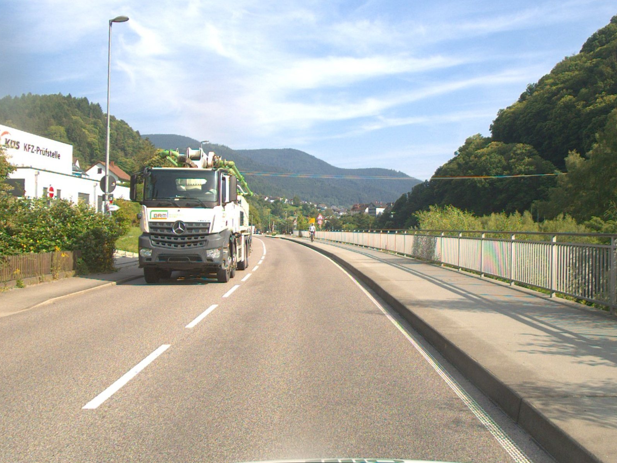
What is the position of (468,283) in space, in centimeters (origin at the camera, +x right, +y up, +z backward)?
(387, -119, -1498)

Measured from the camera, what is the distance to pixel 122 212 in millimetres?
33023

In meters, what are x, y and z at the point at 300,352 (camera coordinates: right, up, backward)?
(-0.10, -1.45, -7.85)

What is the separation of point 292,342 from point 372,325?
5.93ft

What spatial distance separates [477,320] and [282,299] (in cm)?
550

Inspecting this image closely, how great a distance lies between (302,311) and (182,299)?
353 centimetres

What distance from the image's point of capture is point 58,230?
19990 mm

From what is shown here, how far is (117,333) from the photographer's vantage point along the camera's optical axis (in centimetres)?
940

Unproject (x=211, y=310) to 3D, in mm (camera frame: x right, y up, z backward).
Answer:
(-1868, -1439, -12042)

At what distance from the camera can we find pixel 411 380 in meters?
6.27

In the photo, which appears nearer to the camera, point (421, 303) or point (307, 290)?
point (421, 303)

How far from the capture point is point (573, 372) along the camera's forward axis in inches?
228

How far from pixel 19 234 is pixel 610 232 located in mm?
17500

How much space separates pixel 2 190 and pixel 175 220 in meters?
5.54

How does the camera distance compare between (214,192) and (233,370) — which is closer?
(233,370)

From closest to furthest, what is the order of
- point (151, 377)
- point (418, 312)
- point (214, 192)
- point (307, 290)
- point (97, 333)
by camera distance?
1. point (151, 377)
2. point (97, 333)
3. point (418, 312)
4. point (307, 290)
5. point (214, 192)

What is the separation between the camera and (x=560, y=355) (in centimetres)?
653

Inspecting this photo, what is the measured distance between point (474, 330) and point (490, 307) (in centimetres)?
240

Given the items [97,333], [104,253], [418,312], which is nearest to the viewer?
[97,333]

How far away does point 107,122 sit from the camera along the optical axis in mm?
20917

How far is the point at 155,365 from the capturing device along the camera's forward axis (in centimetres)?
713

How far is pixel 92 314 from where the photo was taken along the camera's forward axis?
11508mm

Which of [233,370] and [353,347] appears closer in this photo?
[233,370]
